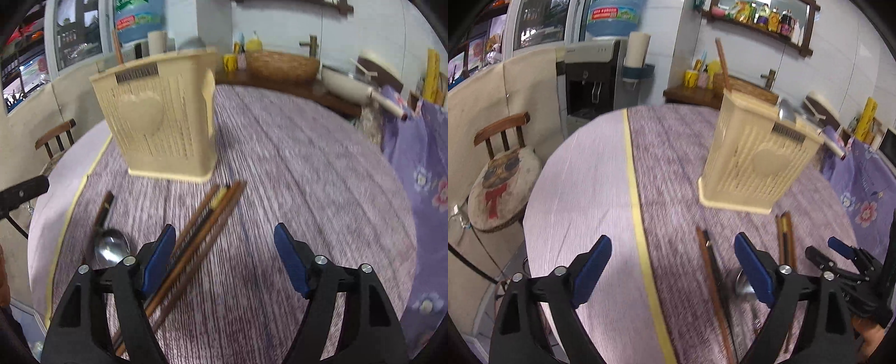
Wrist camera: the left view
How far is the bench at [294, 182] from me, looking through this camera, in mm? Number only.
216
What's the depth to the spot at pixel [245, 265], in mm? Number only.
143
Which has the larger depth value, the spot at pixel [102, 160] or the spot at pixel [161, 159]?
spot at pixel [102, 160]
